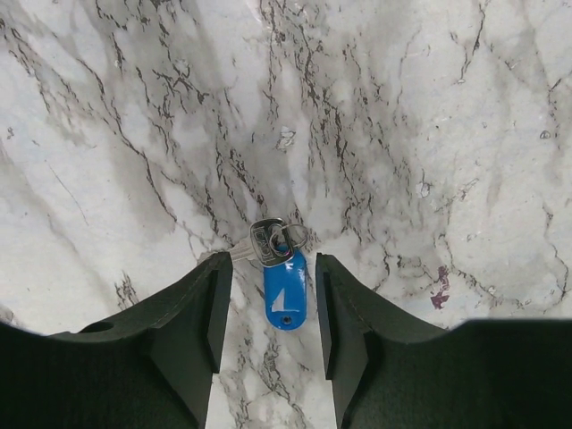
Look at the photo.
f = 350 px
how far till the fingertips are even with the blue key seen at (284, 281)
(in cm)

1.0 cm.

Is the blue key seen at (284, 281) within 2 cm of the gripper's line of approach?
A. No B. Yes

A

